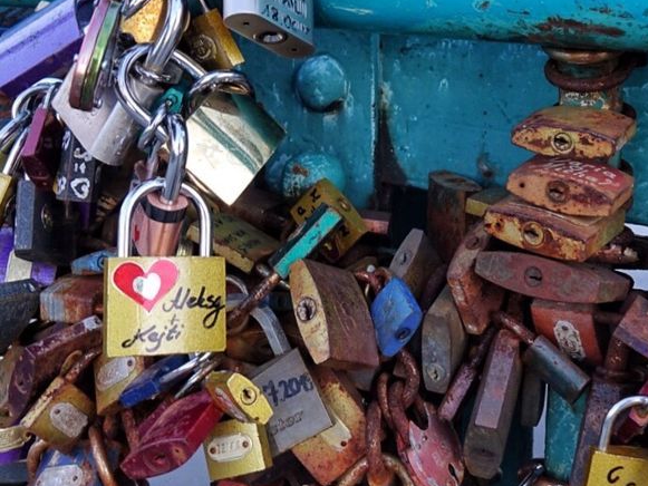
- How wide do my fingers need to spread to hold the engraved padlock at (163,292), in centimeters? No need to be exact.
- Something like 5 cm.
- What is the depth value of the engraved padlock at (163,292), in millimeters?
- Estimated at 502 mm.
